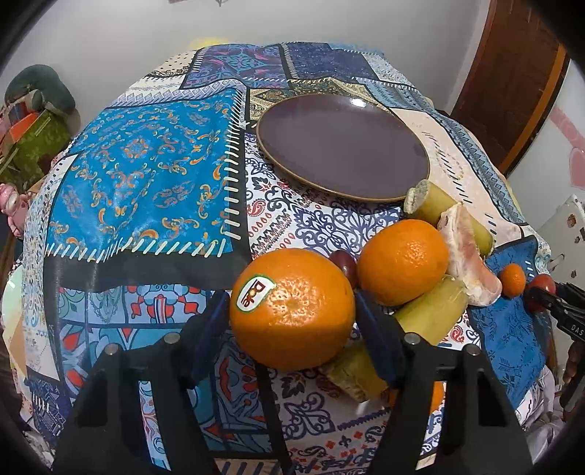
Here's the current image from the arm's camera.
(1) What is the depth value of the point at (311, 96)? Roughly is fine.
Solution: about 27 cm
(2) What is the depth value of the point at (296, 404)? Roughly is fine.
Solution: about 10 cm
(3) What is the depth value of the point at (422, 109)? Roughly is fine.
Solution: about 37 cm
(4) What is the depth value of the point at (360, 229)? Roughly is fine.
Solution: about 18 cm
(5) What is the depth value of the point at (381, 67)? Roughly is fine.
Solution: about 42 cm
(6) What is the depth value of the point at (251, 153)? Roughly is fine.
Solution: about 20 cm
